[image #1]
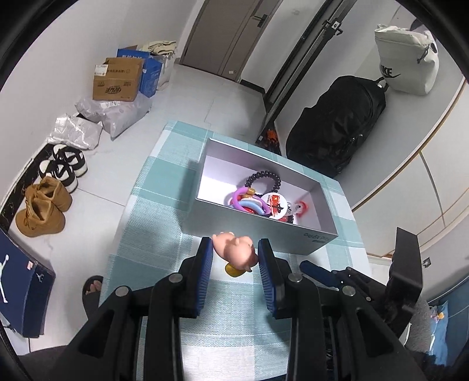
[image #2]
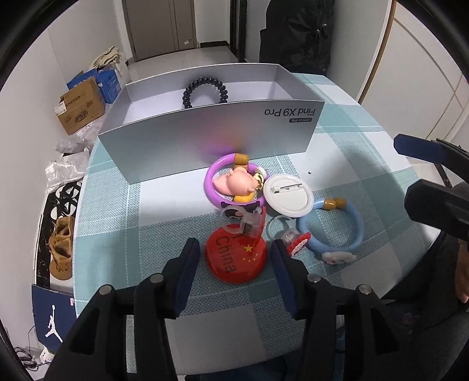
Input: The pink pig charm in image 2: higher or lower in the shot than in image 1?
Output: higher
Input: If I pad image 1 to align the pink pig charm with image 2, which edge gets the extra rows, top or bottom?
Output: bottom
